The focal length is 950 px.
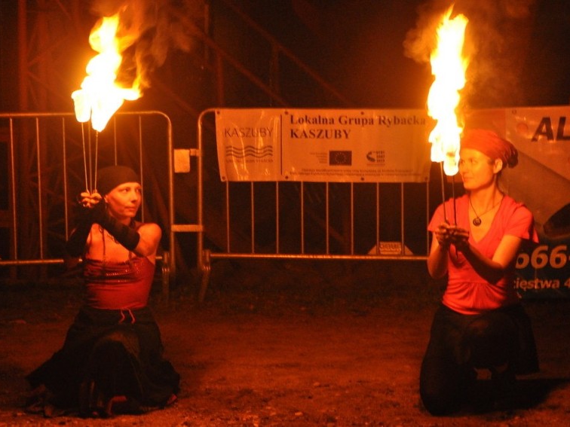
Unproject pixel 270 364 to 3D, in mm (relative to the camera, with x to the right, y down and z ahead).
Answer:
(-103, 1053, 6638)

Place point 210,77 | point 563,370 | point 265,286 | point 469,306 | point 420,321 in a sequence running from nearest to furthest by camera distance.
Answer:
point 469,306 → point 563,370 → point 420,321 → point 265,286 → point 210,77

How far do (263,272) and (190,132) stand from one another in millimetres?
2078

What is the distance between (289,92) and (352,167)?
4.76 metres

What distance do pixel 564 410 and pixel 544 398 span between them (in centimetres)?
26

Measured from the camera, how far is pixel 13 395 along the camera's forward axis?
5.92 meters

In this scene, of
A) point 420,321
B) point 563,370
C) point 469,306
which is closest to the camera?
point 469,306

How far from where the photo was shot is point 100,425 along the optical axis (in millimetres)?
5240

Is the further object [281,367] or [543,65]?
[543,65]

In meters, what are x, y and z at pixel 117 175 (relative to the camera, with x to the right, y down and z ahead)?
(-0.99, -0.23, 5.60)

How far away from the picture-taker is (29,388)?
605cm

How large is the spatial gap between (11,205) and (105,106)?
13.1 feet

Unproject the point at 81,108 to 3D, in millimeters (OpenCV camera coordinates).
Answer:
(-1185, -611, 5558)

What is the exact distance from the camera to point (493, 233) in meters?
5.36

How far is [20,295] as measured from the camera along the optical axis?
9.25 metres

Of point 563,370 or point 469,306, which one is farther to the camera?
point 563,370

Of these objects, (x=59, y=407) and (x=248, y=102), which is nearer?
(x=59, y=407)

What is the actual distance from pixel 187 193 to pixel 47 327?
8.94ft

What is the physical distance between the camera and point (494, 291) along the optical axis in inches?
211

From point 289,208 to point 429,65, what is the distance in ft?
9.80

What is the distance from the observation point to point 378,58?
12856mm

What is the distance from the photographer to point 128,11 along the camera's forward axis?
24.4ft

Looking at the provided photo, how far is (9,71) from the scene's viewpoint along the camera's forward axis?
37.9 ft
